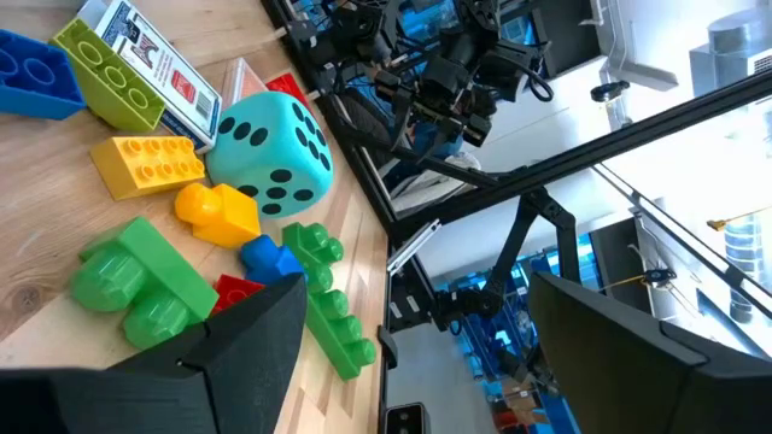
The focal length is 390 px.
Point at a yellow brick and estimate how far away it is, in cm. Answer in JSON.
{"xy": [148, 165], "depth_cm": 23.0}
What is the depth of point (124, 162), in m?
0.219
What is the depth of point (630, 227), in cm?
400.0
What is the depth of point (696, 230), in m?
3.004
